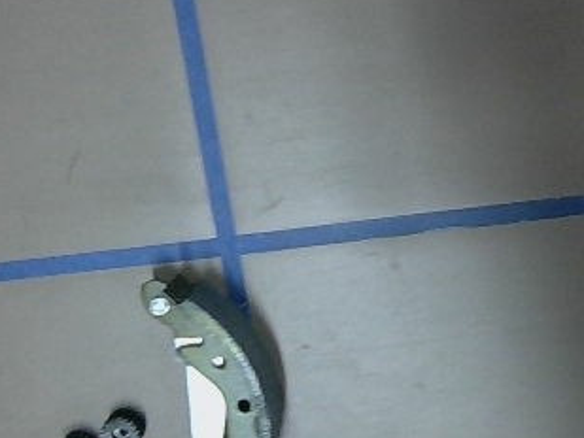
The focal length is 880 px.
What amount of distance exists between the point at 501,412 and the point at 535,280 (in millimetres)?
74

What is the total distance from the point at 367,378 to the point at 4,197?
0.21 metres

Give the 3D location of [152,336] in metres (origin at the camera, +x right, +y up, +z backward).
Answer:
(-0.073, -0.062, -0.463)

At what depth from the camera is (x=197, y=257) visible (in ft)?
1.47

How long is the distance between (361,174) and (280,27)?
7.9 cm

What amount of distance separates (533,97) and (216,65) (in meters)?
0.15

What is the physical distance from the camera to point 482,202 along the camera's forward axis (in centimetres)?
42.2

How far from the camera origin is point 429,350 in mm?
444

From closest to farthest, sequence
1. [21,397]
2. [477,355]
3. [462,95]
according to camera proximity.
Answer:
[462,95] < [477,355] < [21,397]

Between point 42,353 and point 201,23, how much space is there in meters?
0.20

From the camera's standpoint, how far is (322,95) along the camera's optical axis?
41.9 centimetres

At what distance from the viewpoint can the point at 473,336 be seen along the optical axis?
44.0 centimetres

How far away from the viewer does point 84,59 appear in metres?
0.43

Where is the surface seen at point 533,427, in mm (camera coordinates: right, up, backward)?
(126, -109, -448)

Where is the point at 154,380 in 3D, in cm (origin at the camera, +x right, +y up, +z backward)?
(-7.3, -8.6, -46.9)

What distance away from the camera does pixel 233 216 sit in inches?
17.32

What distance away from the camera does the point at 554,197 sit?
41.7 centimetres

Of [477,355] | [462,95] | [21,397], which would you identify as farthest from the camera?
[21,397]

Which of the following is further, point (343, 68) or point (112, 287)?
point (112, 287)

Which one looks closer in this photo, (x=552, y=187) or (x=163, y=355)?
(x=552, y=187)

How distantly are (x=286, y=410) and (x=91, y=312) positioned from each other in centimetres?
11.4

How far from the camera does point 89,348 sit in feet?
1.54

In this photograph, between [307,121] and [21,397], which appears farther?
[21,397]
